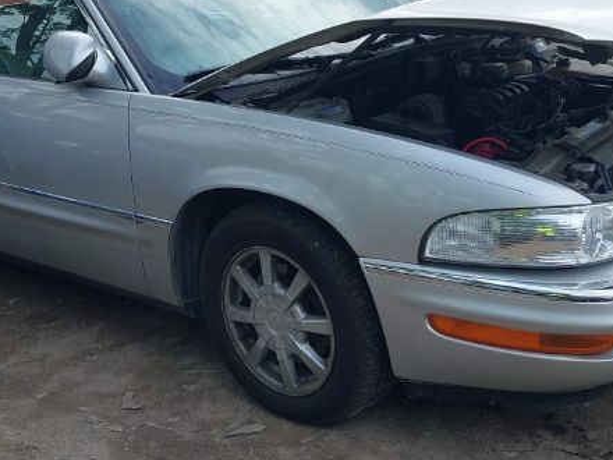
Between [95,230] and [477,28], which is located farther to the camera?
[95,230]

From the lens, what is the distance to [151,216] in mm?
3432

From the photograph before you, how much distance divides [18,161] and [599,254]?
2232mm

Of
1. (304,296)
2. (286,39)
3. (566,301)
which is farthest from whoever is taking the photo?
(286,39)

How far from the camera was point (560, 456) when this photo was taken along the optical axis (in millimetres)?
3053

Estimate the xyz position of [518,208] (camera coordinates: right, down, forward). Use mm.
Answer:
(566, -58, 2661)

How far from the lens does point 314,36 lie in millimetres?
3208

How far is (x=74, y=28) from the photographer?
3.71 m

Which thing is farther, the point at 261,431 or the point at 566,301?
the point at 261,431

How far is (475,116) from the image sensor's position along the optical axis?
363cm

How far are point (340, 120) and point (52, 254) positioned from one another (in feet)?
4.32

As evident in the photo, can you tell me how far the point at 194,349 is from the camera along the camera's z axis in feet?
13.1

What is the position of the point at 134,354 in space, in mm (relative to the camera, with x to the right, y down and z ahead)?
(-681, 492, 3981)

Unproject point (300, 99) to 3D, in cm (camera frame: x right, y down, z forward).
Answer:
(-2, -46, 349)

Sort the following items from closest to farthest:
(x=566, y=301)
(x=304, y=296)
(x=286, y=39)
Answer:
(x=566, y=301)
(x=304, y=296)
(x=286, y=39)

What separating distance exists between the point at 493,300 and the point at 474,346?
16 cm

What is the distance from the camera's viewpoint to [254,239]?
3.16 metres

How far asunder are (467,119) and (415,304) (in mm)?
1072

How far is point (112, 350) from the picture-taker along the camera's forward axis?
403cm

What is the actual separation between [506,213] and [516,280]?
18 centimetres

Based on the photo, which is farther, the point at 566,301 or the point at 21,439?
the point at 21,439

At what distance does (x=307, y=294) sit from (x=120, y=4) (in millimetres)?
1350

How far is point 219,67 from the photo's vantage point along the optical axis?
11.9 feet
